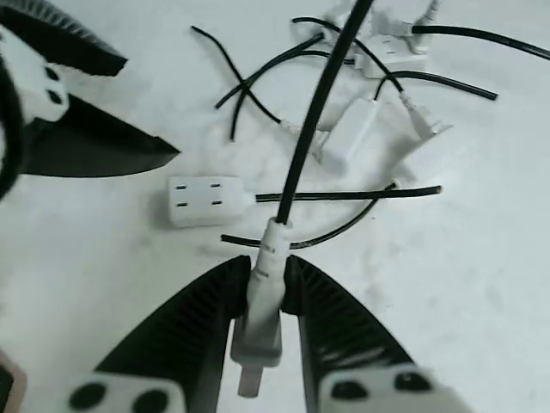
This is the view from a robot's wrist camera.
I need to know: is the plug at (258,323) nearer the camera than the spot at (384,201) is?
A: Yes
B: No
A: Yes
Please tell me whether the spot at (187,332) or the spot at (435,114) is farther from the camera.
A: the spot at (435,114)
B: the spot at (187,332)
A: the spot at (435,114)
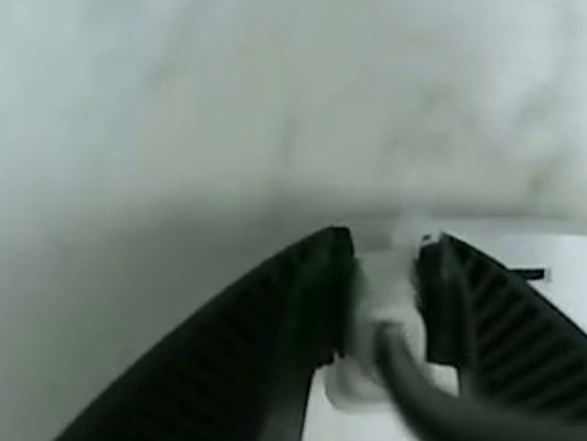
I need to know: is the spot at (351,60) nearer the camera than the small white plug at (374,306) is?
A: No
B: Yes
A: No
